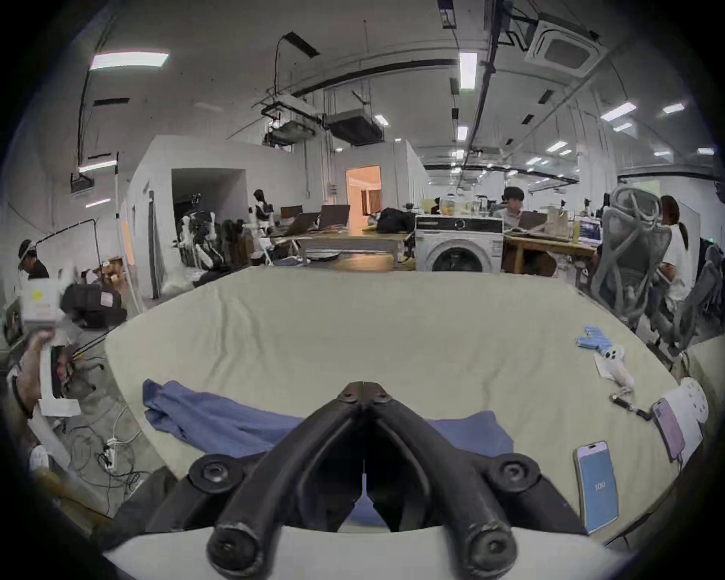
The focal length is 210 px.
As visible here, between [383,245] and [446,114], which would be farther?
[446,114]

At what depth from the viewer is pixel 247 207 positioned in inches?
175.40

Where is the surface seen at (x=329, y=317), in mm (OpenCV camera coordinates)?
(-99, 82, 630)

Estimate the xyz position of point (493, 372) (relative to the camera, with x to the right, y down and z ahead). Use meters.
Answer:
(0.256, 0.161, 0.348)

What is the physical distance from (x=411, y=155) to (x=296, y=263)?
19.314 ft

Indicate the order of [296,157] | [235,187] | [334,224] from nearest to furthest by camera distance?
1. [334,224]
2. [235,187]
3. [296,157]

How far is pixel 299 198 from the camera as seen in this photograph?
5862mm

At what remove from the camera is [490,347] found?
425 millimetres

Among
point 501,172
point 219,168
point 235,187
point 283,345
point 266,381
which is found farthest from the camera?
point 501,172

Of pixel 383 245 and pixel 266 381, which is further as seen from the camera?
pixel 383 245

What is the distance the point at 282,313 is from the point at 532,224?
1.752m

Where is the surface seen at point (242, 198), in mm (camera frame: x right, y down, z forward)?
(-2904, -2236, 4403)

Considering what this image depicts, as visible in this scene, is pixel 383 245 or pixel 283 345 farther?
pixel 383 245

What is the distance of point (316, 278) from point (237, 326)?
21.45 inches

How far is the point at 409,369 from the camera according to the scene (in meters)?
0.393

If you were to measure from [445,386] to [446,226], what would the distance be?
45.73 inches

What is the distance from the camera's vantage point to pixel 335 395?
341mm

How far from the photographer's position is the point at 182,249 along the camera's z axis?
10.107 ft

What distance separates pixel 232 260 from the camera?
14.596ft

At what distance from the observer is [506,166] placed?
6376 millimetres

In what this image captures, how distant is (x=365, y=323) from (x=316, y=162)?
6499 millimetres

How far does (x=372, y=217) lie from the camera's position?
5.385ft

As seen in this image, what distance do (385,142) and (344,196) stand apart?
2140 mm
